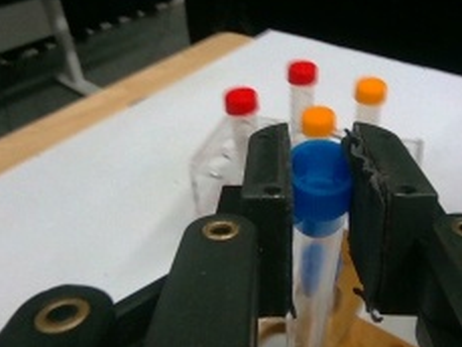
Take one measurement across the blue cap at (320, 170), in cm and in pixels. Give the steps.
True size ≈ 1.7 cm
Opposite edges: (319, 139), (323, 220)
Size in the image = √((323 - 319)² + (220 - 139)²) = 81 px
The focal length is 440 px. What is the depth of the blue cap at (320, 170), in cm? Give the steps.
Distance from the camera = focal length · true size / size in the image = 440 · 1.7 / 81 = 9.2 cm
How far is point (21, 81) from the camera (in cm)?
194.1
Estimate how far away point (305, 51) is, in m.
0.630
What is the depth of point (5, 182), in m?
0.407
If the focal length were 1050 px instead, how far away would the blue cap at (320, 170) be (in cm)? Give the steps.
Distance from the camera = focal length · true size / size in the image = 1050 · 1.7 / 81 = 22.0 cm
